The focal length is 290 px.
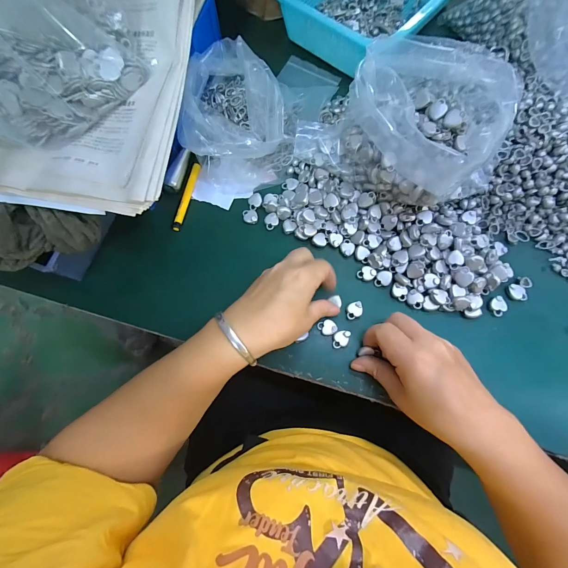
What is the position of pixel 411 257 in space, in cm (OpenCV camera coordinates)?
(13.8, -2.9, 31.6)

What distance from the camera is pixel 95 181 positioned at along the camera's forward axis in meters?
0.258

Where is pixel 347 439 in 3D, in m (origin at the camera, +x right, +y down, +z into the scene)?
(0.069, 0.168, 0.317)

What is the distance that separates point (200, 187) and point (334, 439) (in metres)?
0.326

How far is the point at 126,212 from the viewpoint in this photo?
256mm

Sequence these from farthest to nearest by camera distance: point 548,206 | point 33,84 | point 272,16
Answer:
point 272,16, point 548,206, point 33,84

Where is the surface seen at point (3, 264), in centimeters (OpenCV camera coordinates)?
(-26.4, -1.8, 27.5)

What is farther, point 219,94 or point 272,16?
point 272,16

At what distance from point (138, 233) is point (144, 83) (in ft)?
0.507

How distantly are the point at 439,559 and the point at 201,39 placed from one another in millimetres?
523

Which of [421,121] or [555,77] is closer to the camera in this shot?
[421,121]

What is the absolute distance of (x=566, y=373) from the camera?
0.297m

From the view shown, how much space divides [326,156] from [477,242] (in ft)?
0.630

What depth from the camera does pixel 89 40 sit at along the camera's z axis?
0.869ft

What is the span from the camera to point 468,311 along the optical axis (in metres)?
0.304

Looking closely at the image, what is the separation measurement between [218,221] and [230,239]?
27 millimetres

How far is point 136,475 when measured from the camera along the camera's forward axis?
0.224m

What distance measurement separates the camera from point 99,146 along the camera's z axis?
0.890 ft

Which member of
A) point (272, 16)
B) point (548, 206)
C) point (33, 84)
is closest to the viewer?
point (33, 84)

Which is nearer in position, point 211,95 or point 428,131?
point 428,131

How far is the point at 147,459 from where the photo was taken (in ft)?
0.752

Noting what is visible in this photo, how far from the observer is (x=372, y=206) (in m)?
0.326

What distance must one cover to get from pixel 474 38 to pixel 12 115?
21.38 inches
